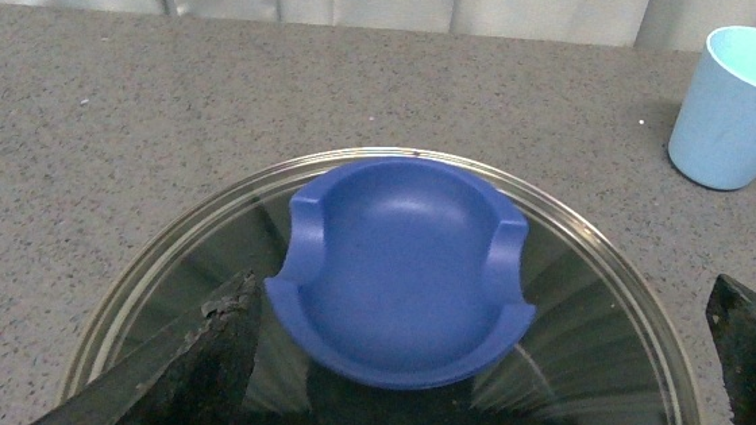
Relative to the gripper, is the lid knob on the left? yep
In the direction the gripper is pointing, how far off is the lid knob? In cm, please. 1.7 cm
